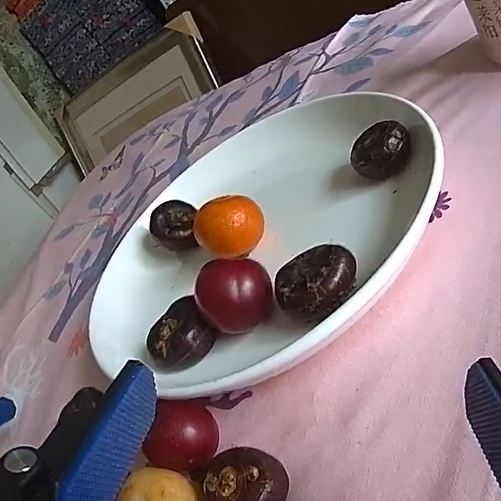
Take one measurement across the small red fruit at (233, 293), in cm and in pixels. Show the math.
Physical size ~ 3.8 cm
Edges: (233, 258), (233, 333)
Apparent size = 333 - 258 = 75 px
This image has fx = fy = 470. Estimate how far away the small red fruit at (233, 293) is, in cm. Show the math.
Distance = focal length * physical size / apparent size = 470 * 3.8 / 75 = 23.8 cm
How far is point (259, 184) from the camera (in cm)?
36.3
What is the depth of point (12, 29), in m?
1.293
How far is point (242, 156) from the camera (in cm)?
38.0
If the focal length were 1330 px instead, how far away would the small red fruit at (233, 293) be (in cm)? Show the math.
Distance = focal length * physical size / apparent size = 1330 * 3.8 / 75 = 67.4 cm
